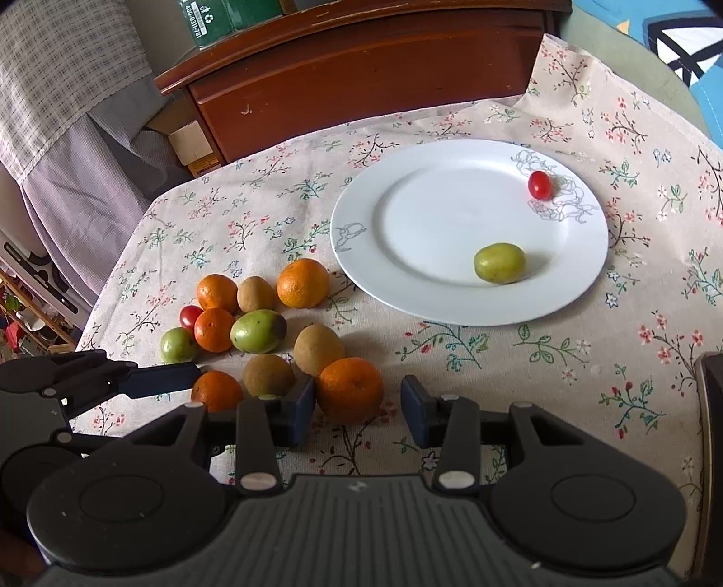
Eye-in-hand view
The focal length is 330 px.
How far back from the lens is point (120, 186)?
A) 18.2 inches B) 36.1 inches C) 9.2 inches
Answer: A
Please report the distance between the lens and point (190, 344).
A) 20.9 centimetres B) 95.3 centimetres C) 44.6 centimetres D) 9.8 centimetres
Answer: A
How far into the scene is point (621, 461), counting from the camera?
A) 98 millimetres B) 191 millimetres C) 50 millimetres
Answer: C
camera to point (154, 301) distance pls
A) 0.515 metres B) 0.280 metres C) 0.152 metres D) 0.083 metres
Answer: B
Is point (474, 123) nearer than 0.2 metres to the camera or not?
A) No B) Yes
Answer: A
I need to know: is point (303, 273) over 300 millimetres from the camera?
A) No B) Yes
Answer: A
